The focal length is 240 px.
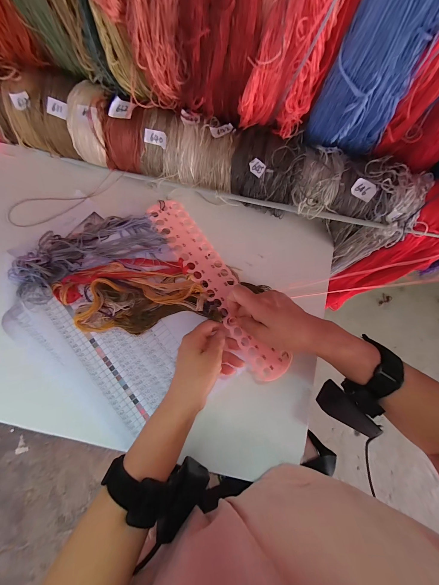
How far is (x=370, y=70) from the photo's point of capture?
208mm

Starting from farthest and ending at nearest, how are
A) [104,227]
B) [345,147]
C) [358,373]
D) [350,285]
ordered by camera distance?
[350,285] > [104,227] > [345,147] > [358,373]

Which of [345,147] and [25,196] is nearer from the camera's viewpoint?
[345,147]

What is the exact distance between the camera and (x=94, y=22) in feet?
0.727

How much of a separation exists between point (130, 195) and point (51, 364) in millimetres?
261

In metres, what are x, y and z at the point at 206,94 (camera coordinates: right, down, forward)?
(-0.014, -0.212, 0.255)

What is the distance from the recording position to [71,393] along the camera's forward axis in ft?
1.034

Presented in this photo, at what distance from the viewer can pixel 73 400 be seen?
313 mm

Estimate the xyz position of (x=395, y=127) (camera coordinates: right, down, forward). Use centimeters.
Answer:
(18.3, -17.3, 24.9)

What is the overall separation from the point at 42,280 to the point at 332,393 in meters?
0.381

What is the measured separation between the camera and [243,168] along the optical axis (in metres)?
0.294

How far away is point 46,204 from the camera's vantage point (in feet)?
1.172

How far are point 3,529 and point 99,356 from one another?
1472 mm

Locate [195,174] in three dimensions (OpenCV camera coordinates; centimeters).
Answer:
(-3.2, -15.7, 31.7)

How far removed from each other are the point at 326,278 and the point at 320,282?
0.033ft

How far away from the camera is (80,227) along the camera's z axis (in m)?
0.353

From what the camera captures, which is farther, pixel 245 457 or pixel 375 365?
pixel 245 457

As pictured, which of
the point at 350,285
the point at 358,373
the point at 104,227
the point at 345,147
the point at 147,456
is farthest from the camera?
the point at 350,285

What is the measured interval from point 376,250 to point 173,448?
0.361 meters

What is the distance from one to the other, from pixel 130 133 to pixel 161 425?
1.134 ft

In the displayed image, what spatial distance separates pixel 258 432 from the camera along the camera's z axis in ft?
1.050

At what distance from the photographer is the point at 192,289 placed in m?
0.321

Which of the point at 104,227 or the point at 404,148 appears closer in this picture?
the point at 404,148
